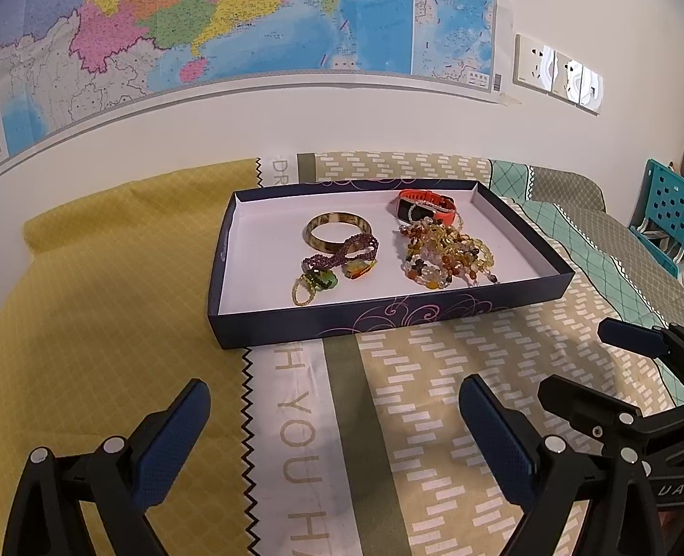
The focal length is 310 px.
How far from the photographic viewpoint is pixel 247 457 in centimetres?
13.5

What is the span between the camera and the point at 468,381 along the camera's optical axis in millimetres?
102

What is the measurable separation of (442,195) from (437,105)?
0.512 feet

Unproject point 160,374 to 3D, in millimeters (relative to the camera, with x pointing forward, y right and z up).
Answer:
(170, -119, -62)

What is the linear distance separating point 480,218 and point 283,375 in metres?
0.291

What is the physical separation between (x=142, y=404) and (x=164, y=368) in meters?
0.031

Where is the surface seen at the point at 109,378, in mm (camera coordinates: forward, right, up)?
(161, -162, -68)

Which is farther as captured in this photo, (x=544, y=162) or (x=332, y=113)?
(x=544, y=162)

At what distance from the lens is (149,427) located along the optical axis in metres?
0.069

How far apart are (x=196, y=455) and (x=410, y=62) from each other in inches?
18.25

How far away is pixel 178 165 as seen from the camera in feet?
1.162

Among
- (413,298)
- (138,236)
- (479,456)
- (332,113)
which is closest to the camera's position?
(479,456)

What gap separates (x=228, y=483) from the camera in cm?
12.2

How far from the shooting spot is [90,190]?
33.1 cm

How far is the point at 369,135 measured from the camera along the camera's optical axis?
38.7 cm

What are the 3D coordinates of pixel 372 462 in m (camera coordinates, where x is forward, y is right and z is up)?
(0.137, 0.016, -0.094)

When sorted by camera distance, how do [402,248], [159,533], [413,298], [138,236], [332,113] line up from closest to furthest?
1. [159,533]
2. [413,298]
3. [402,248]
4. [138,236]
5. [332,113]

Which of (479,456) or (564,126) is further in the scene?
(564,126)

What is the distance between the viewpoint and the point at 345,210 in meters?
0.329

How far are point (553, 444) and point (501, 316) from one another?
0.175 meters

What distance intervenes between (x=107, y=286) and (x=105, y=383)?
12.2cm

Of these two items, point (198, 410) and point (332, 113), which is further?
point (332, 113)

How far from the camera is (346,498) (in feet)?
0.398
